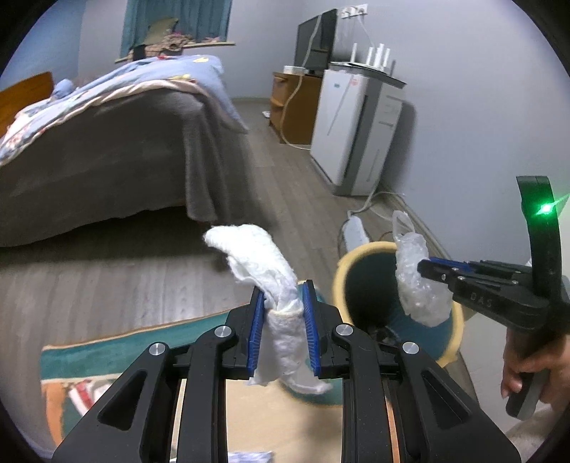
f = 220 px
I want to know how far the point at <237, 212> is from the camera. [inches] Approximately 32.4 in
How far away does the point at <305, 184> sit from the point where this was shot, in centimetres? Approximately 103.8 cm
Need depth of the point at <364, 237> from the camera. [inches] Approximately 27.7 in
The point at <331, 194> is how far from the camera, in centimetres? Approximately 100.5 cm
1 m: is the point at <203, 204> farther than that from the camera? No
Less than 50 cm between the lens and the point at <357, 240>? No
